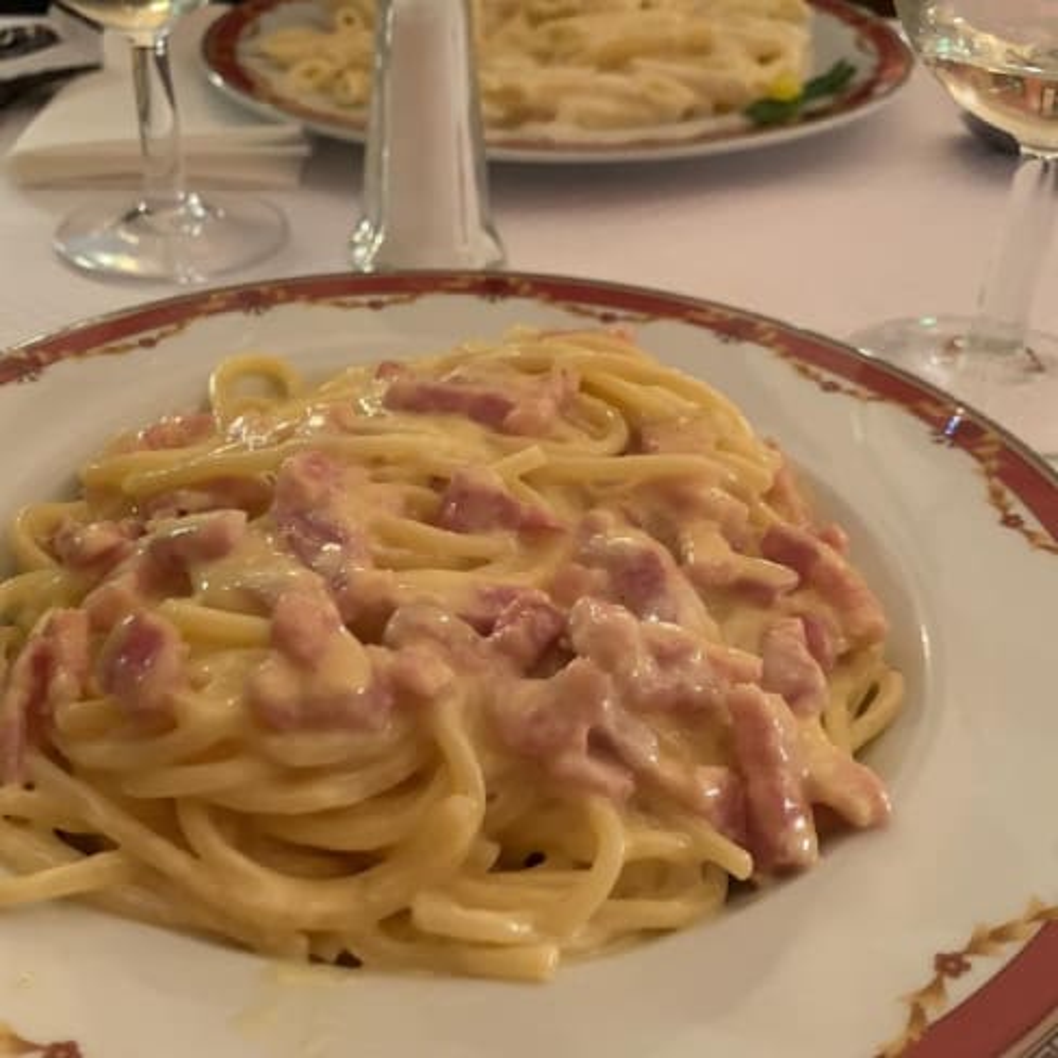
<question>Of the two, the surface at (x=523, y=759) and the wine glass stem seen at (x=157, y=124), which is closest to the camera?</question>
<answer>the surface at (x=523, y=759)</answer>
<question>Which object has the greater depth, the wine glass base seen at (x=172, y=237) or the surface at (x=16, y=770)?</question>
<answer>the wine glass base seen at (x=172, y=237)</answer>
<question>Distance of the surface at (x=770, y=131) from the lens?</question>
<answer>0.75 m</answer>
